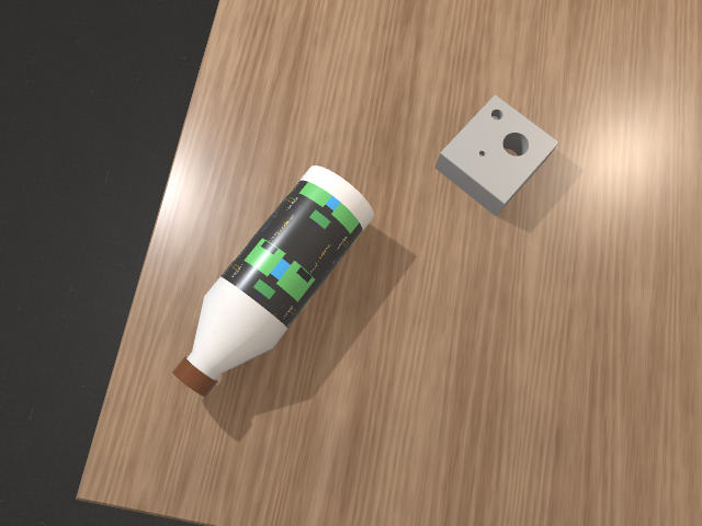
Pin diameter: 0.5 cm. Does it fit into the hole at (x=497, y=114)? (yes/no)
Yes
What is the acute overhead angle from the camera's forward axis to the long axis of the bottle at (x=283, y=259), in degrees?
38
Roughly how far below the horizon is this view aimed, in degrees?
75
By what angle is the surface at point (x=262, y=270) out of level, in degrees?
3
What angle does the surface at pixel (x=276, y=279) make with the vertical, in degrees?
71
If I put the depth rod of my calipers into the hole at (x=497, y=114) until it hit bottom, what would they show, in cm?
1.1
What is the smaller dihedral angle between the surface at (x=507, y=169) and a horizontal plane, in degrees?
0
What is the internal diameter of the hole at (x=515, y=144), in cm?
2.1
